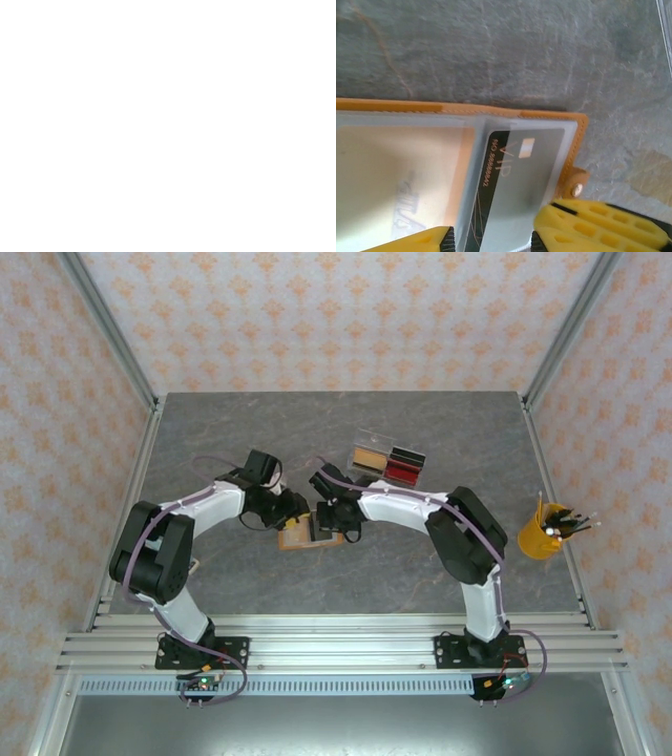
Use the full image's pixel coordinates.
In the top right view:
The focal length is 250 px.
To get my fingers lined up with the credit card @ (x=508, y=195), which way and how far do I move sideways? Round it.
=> Close to 1 centimetre right.
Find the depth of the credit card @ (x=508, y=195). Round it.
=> Estimated at 14 centimetres.
